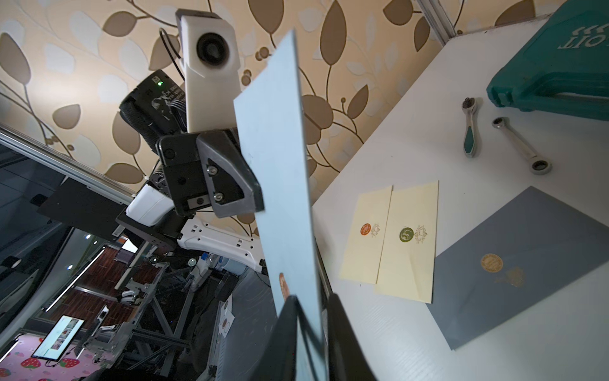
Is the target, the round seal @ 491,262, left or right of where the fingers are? Right, judging by the image.
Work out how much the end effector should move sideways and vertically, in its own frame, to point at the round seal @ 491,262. It's 25.0 centimetres right and 13.1 centimetres down.
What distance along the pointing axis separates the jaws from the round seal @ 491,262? 16.0 centimetres along the approach axis.
